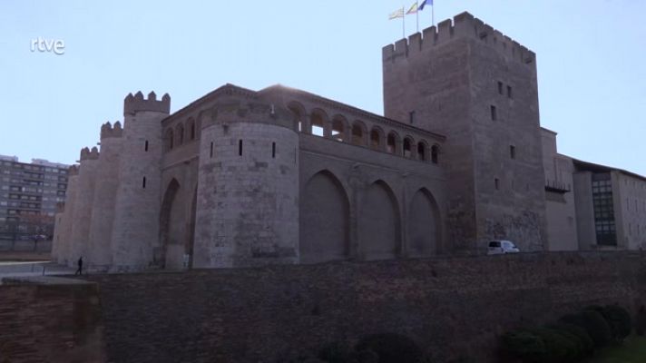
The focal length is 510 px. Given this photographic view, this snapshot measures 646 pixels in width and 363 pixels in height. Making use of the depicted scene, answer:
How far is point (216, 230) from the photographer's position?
57.7ft

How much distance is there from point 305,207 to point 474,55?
15076 mm

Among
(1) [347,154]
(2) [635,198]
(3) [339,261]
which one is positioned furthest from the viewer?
(2) [635,198]

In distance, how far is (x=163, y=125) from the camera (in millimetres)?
25531

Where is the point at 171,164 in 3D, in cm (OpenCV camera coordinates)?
(-721, -80, 2420)

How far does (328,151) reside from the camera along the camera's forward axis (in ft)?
76.3

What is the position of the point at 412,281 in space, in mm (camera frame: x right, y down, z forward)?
(2851, 3199, 16281)

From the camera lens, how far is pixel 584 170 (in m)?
45.4

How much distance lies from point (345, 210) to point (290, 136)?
5874 millimetres

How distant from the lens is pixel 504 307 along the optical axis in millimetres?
19469

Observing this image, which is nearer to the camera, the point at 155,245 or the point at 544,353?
the point at 544,353

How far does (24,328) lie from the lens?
8.13 metres

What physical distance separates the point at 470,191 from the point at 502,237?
354 cm

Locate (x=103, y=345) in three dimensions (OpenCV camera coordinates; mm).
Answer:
(-3885, 2903, 9047)

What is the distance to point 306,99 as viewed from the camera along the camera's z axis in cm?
2295

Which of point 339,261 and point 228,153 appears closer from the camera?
point 339,261

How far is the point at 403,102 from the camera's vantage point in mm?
32969

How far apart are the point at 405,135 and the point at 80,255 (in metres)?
20.4

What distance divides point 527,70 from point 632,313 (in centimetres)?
1663

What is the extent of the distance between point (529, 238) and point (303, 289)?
74.2 ft

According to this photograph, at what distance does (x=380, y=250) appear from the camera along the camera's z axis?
25703 mm

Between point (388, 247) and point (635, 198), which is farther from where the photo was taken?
point (635, 198)

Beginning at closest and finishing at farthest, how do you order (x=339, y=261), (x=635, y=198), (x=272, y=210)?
(x=339, y=261) < (x=272, y=210) < (x=635, y=198)
